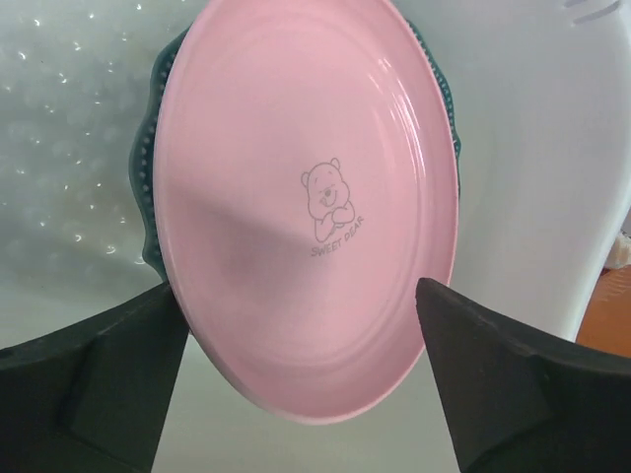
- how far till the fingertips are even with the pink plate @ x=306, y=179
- 3.5cm.
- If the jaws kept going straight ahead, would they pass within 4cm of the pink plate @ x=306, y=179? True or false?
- True.
